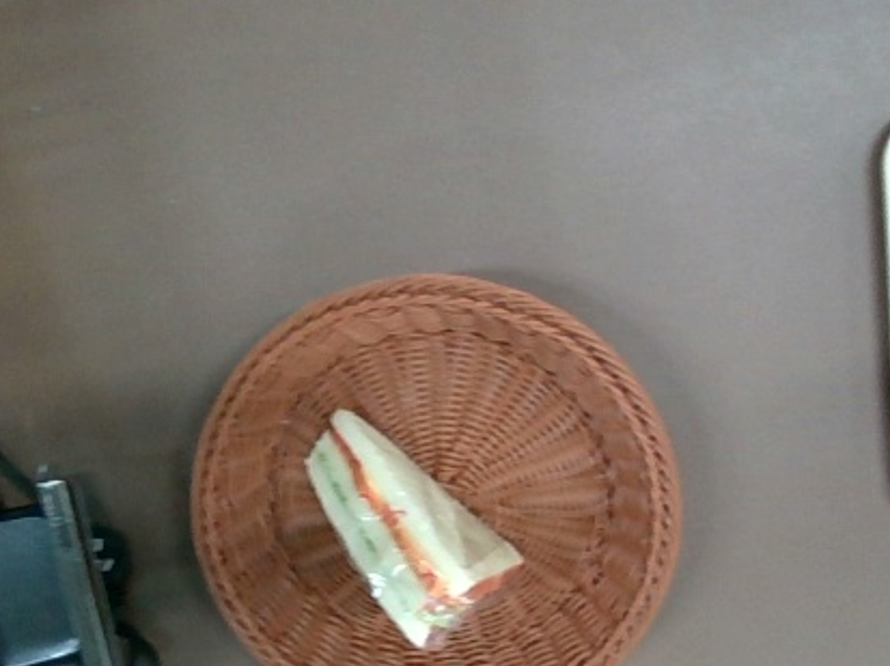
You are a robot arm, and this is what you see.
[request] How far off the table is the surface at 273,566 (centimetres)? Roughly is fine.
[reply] 2 cm
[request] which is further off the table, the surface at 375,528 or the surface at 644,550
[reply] The surface at 375,528
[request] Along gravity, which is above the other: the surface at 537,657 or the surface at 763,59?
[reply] The surface at 537,657
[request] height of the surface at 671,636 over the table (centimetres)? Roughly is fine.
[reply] 0 cm
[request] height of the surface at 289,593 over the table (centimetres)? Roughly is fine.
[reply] 2 cm
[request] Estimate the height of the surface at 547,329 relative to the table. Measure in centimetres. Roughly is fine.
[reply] 6 cm
